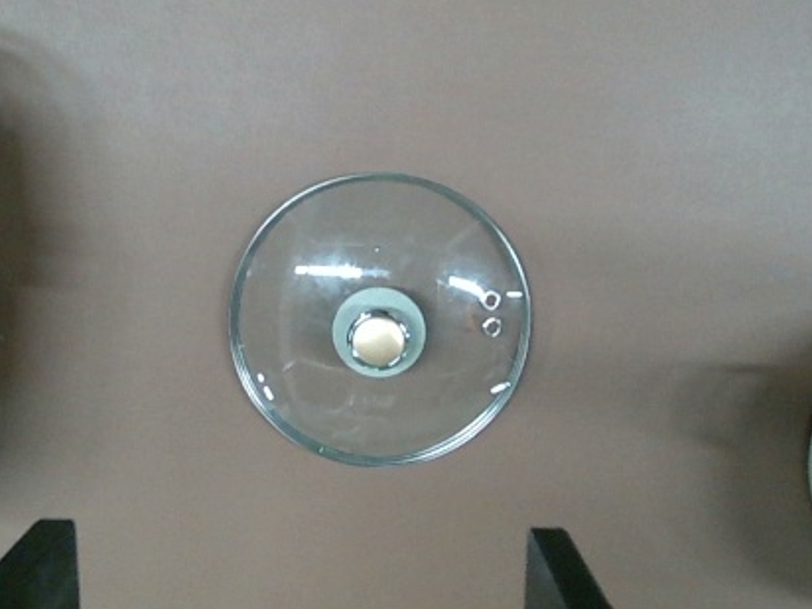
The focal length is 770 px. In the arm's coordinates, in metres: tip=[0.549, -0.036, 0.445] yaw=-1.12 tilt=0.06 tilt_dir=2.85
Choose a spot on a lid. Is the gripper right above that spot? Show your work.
Lid: at (379, 316)
Going straight down, the gripper lands at: (363, 282)
Error right in the image ≈ 0.013 m
Error up in the image ≈ -0.019 m
Image right, in the arm's axes = (cos(yaw), sin(yaw)) = (cos(-1.12), sin(-1.12)) = (0.436, -0.900)
Image up, in the arm's axes = (-sin(yaw), cos(yaw)) = (0.900, 0.436)
Move = error right × image right + error up × image up = 0.013 × (0.436, -0.900) + (-0.019) × (0.900, 0.436) = (-0.011, -0.020) m
Target = tip + move = (0.549, -0.036) + (-0.011, -0.020) = (0.538, -0.056) m
Distance to move = √((-0.011)² + (-0.020)²) = 0.023 m
Lined up (within 0.02 m)? 0.023 ≥ 0.02, so no
